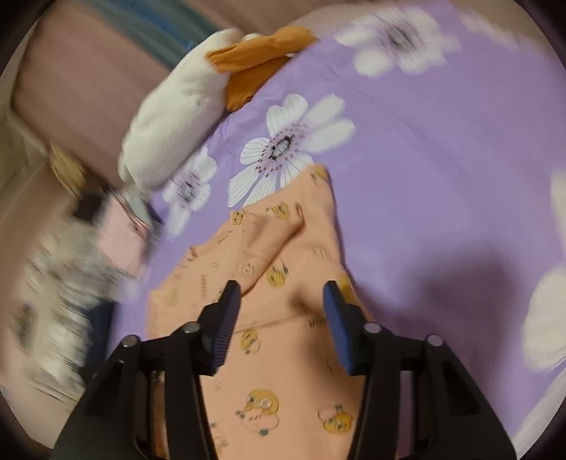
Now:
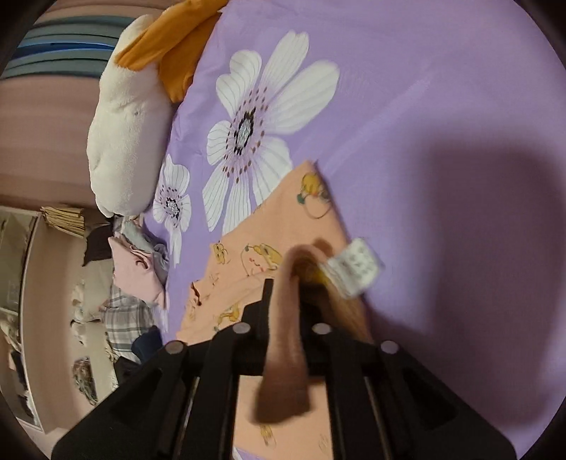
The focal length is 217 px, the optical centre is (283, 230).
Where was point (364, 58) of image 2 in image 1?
[369, 122]
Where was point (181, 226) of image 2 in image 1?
[192, 207]
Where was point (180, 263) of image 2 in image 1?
[181, 236]
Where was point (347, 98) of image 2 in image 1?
[353, 141]
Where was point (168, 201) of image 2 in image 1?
[186, 184]
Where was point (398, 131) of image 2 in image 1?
[373, 157]
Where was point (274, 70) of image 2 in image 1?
[314, 115]
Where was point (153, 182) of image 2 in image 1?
[178, 165]
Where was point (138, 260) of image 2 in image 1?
[134, 227]
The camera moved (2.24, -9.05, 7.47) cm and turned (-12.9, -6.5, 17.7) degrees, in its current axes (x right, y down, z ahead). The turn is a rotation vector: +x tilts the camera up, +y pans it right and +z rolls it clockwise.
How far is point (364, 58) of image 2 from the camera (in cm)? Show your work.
Same point in image 1: (369, 122)
Lens distortion: too large to triangulate
Estimated depth ≈ 9.6 cm
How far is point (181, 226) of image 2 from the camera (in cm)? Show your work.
Same point in image 1: (192, 207)
Lens distortion: too large to triangulate
Estimated depth ≈ 38.8 cm
